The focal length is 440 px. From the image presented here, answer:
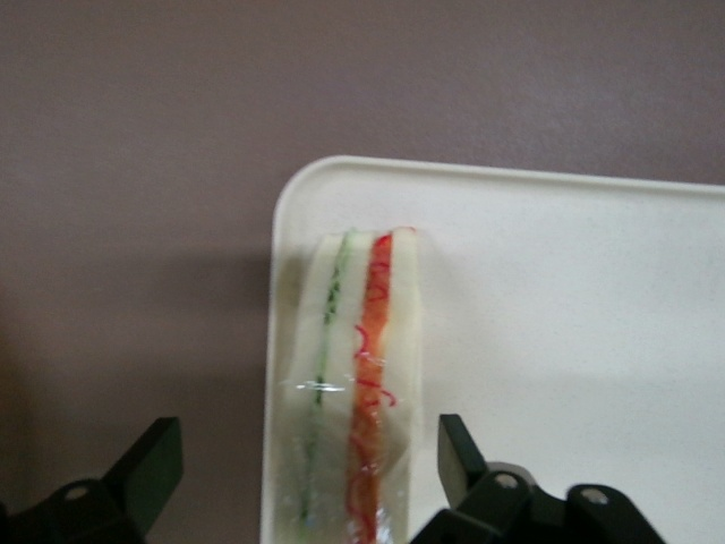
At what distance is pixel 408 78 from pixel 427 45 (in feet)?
0.054

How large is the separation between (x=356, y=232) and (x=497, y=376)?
0.334ft

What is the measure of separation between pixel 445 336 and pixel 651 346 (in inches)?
3.90

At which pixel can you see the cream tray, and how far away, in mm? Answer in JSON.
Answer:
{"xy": [566, 295], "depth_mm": 212}

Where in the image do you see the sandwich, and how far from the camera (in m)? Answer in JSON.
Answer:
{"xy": [354, 374], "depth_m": 0.168}

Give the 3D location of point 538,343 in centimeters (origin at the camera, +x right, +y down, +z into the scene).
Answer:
(8.6, 3.3, 21.7)

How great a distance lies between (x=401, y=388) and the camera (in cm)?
17.0

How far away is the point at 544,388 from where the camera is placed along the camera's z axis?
0.724 feet

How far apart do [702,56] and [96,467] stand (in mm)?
381

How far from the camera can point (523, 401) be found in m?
0.223

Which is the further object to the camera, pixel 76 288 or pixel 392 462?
pixel 76 288

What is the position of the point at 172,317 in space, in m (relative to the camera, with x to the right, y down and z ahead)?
(-0.106, 0.022, 0.241)

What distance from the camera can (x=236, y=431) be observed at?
0.815ft

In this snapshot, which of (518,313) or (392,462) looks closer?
(392,462)

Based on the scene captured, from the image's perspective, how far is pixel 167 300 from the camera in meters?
0.239

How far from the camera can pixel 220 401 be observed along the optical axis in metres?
0.246

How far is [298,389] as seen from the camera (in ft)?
0.560

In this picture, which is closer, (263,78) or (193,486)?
(263,78)

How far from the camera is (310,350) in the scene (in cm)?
17.7
